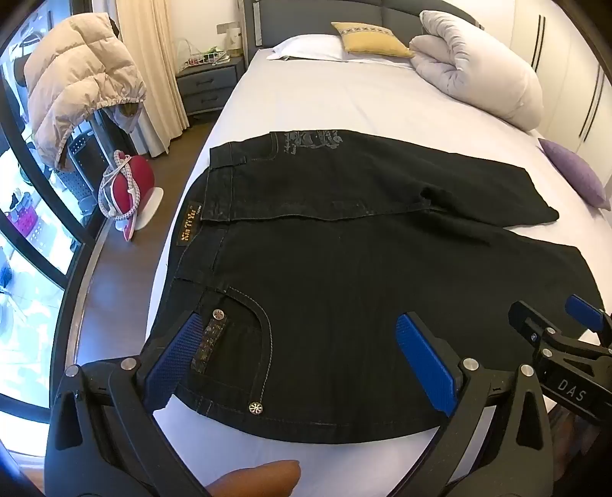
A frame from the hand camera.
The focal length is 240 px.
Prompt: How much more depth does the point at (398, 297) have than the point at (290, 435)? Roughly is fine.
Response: Looks like 65 millimetres.

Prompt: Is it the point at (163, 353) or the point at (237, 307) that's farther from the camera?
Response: The farther one is the point at (237, 307).

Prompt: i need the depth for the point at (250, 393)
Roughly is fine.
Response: The depth is 170 millimetres.

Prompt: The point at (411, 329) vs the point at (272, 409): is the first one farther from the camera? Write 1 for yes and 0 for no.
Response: 0

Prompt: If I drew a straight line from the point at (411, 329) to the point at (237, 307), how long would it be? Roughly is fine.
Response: I'd say 165 millimetres.

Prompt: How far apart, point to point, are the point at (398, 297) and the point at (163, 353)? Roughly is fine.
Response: roughly 210 millimetres

